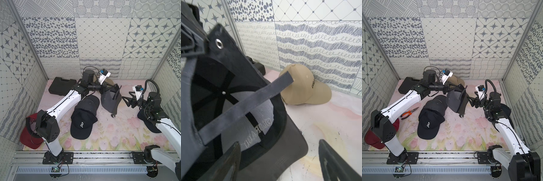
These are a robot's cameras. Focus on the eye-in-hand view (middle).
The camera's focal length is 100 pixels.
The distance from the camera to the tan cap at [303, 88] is 39.9 centimetres.
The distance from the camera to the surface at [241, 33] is 76.1 centimetres.
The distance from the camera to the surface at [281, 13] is 46.8 centimetres.
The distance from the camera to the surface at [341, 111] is 38.0 centimetres.
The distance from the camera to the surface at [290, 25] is 47.1 centimetres.
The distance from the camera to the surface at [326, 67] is 46.0 centimetres.
